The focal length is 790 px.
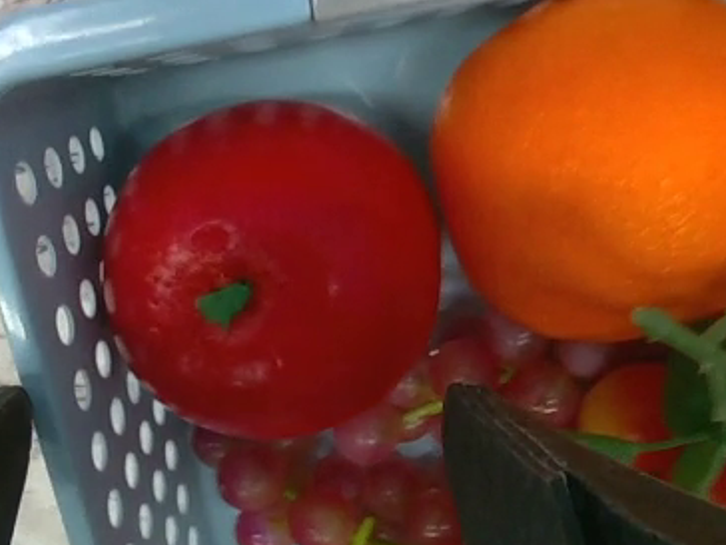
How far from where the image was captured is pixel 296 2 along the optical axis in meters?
0.13

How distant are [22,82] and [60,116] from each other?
0.118 feet

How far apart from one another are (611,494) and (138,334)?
9.9 cm

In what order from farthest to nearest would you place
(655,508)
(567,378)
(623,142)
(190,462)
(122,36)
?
(190,462) → (567,378) → (623,142) → (122,36) → (655,508)

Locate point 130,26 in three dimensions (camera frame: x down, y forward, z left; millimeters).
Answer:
(-40, 125, 38)

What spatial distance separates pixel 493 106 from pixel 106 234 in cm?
8.4

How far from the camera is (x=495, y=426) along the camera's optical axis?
12.0cm

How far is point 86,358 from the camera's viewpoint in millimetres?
161

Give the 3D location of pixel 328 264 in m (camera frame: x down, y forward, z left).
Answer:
(-0.001, 0.152, 0.007)

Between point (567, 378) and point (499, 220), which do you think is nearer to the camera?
point (499, 220)

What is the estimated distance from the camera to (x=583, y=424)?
197 millimetres

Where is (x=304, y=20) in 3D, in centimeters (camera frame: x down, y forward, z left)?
(-4.1, 12.8, 1.0)

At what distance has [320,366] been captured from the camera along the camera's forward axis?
157mm

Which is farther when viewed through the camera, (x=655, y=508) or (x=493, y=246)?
(x=493, y=246)

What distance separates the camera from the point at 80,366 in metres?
0.16

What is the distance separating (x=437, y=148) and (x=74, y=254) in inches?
3.16

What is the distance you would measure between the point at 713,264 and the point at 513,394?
0.07m

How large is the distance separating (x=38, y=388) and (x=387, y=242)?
73 mm

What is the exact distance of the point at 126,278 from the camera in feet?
0.51

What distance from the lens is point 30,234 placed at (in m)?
0.14

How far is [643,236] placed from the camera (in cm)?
14.9

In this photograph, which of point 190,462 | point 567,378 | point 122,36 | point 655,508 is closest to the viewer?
point 655,508

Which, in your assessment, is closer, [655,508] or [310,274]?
[655,508]
